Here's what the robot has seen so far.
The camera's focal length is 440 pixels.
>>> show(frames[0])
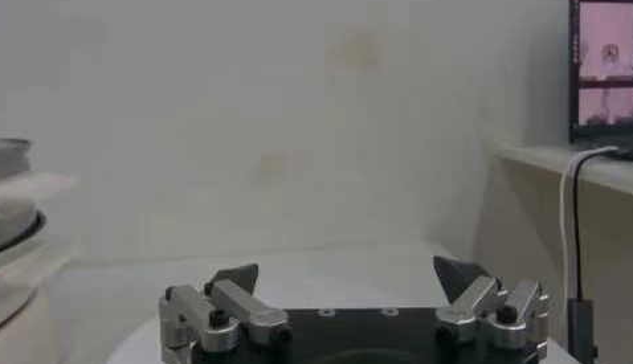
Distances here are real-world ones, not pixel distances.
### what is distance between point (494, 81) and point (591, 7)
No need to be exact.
18 centimeters.

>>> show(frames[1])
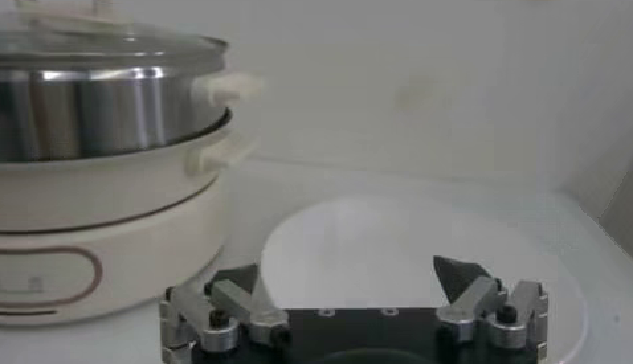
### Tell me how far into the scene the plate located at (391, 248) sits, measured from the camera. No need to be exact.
51 centimeters.

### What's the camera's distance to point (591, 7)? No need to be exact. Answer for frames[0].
68 centimeters.

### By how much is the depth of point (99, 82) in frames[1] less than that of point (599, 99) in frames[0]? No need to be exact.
38 centimeters.

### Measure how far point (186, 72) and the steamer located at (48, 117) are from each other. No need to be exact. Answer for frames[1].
11 centimeters.

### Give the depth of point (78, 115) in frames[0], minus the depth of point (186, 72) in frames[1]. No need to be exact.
30 centimeters.

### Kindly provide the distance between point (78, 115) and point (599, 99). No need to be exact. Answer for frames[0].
82 centimeters.

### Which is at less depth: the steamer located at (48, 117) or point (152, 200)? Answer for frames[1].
The steamer located at (48, 117).

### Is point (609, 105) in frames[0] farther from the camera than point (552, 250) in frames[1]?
Yes.

